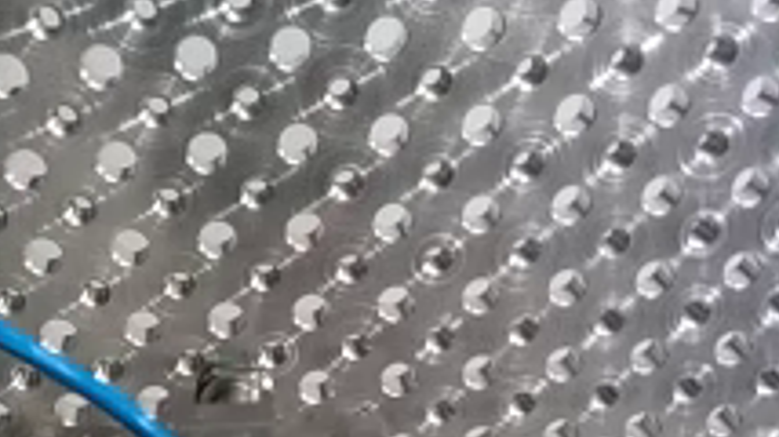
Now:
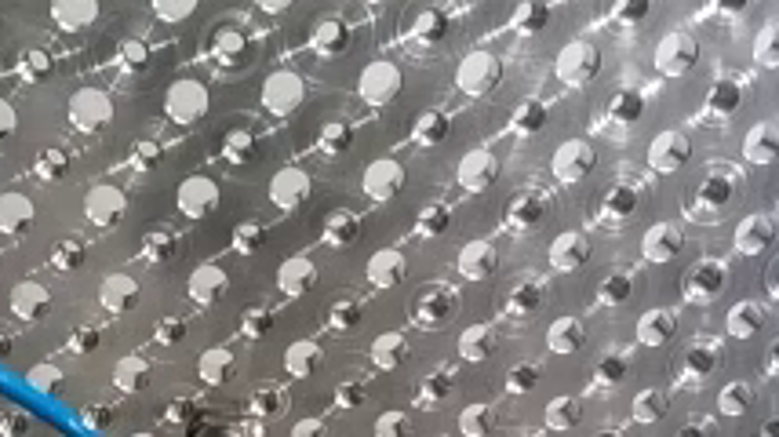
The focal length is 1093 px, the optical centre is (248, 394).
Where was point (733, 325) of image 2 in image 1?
[730, 277]
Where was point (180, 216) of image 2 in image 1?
[189, 172]
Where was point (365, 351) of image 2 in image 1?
[371, 304]
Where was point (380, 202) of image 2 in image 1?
[386, 157]
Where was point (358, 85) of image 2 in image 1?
[365, 41]
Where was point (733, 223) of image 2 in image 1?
[731, 176]
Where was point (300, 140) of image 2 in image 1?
[307, 96]
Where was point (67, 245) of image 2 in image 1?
[78, 202]
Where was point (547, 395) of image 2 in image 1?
[548, 347]
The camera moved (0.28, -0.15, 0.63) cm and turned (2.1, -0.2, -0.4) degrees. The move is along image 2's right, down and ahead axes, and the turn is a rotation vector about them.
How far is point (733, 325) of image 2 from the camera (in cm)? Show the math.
In image 1: (730, 277)
Lens distortion: small
Without the rotation = (730, 277) rotated by (-2.1, 0.2, 0.4) degrees = (734, 321)
Parallax in y = 321 - 325 = -4 px, too small to triangulate
Depth ≈ 25.0 cm
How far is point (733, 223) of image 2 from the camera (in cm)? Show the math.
In image 1: (731, 176)
Lens distortion: small
Without the rotation = (731, 176) rotated by (-2.1, 0.2, 0.4) degrees = (734, 220)
Parallax in y = 220 - 223 = -3 px, too small to triangulate
Depth ≈ 23.9 cm
